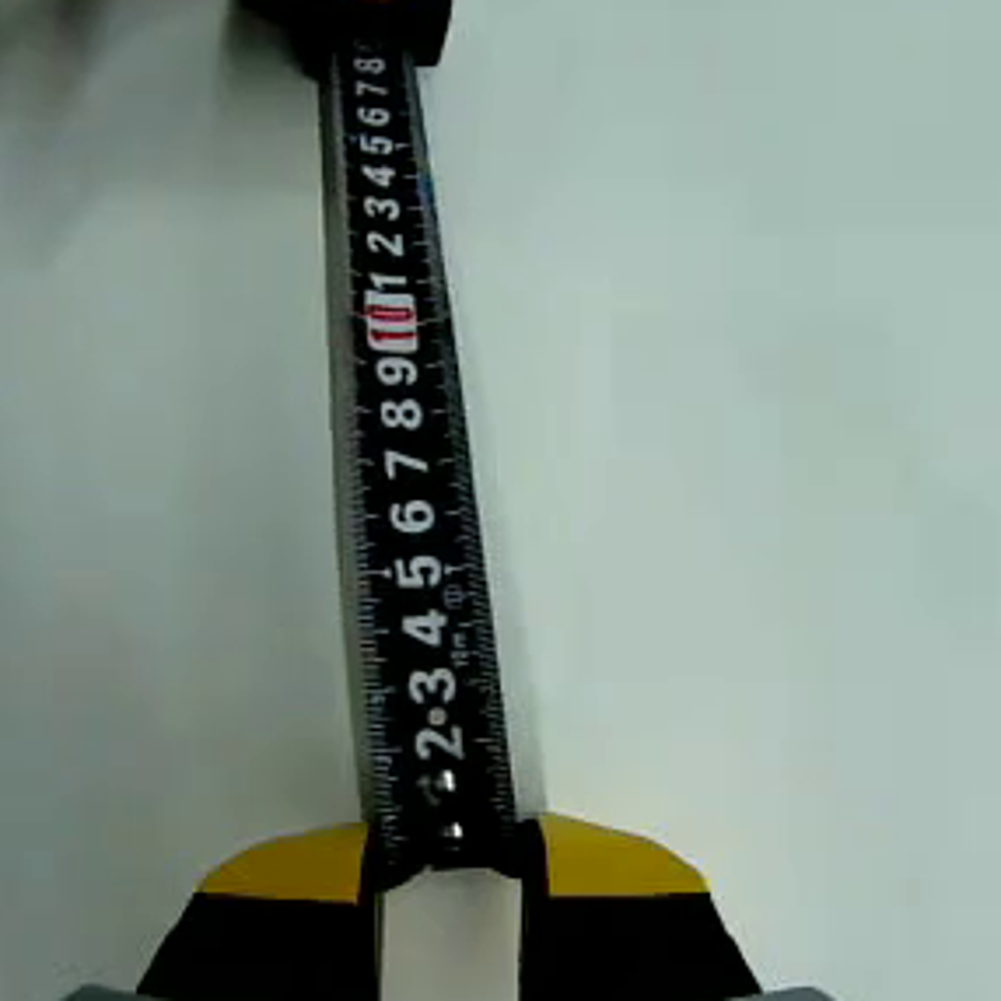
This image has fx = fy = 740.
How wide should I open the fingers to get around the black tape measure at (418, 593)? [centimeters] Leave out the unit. 2.2
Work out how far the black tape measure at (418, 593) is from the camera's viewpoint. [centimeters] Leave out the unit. 12.0
